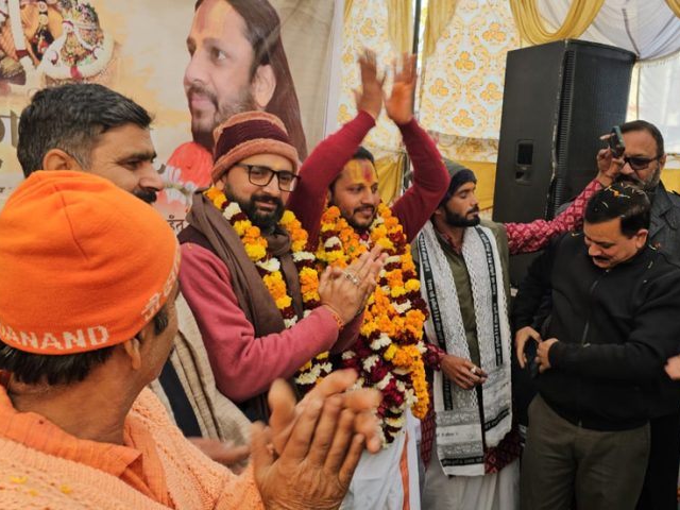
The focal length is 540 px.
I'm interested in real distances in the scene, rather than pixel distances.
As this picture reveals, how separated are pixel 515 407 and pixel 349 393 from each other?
2.67 metres

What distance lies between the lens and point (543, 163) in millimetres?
4256

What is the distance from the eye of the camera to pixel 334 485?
0.83 meters

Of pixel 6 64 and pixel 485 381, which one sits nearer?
pixel 6 64

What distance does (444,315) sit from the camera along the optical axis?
2673 millimetres

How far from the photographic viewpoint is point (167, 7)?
271 centimetres

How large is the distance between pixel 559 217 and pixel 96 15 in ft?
8.57

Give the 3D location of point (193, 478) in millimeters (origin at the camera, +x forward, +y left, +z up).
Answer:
(1016, 274, -419)

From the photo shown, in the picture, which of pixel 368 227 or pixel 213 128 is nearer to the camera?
pixel 368 227

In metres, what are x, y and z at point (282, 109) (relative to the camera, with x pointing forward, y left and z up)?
(3.37, 0.36, 0.90)

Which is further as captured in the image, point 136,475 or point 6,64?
point 6,64

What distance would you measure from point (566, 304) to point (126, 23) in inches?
96.3

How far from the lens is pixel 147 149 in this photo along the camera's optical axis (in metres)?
1.54

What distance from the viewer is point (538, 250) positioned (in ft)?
10.1

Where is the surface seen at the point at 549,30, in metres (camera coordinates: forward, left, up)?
(5.86, -2.25, 2.41)

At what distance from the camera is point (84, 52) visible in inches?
98.0

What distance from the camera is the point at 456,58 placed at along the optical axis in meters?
6.53

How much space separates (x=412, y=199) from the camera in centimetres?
262

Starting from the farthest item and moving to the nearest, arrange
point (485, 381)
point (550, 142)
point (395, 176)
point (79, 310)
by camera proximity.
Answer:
point (395, 176), point (550, 142), point (485, 381), point (79, 310)

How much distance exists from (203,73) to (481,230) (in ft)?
5.60

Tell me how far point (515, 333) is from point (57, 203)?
2.55 metres

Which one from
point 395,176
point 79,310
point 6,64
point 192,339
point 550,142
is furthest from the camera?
point 395,176

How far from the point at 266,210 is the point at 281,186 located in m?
0.11
